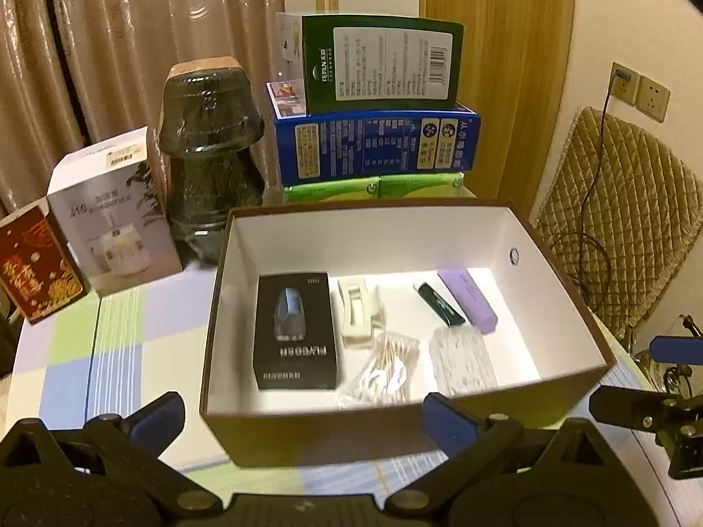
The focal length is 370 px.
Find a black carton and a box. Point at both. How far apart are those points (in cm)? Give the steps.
Black carton: at (293, 327), depth ≈ 36.6 cm
Box: at (549, 351), depth ≈ 33.4 cm
Gap in the image plane ≈ 28.2 cm
Depth gap = 36.6 − 33.4 = 3.2 cm
Distance = √(gap in the image plane² + depth gap²) = √(28.2² + 3.2²) = 28.4 cm
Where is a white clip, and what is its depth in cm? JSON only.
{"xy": [364, 314], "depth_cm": 40.0}
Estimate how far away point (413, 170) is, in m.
0.464
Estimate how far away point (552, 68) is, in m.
0.610
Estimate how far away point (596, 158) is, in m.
0.617
